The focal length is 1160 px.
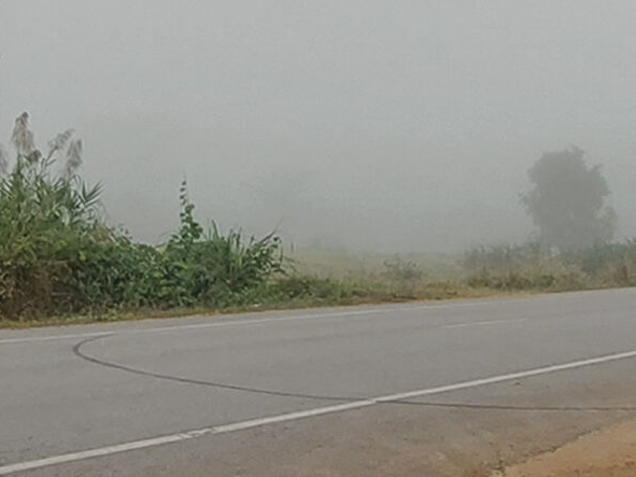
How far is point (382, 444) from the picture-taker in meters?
7.90

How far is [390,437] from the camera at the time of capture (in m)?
8.14

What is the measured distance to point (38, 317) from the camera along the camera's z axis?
1846 cm

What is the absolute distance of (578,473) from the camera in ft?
23.8

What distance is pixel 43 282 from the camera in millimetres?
19119

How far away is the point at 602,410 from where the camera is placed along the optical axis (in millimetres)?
9801

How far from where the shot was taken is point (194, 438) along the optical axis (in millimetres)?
7687

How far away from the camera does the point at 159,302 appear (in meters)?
21.0
